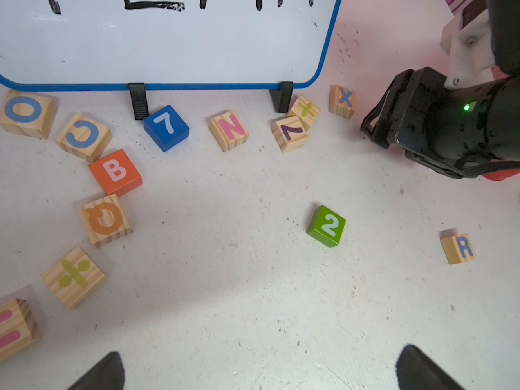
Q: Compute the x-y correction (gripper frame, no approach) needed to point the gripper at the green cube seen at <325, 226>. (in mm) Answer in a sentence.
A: The alignment correction needed for the green cube seen at <325, 226> in the gripper's frame is 76 mm right and 36 mm down.
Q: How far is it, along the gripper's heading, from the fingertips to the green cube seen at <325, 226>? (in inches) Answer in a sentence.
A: The approach depth from the fingertips to the green cube seen at <325, 226> is about 6.5 in.
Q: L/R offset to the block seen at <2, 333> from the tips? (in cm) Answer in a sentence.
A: Lining my fingers up with the block seen at <2, 333> takes a sideways move of 15.7 cm left.
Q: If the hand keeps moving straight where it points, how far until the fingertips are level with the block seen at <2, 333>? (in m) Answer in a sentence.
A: The fingertips would come level with the block seen at <2, 333> after a forward move of 0.056 m.
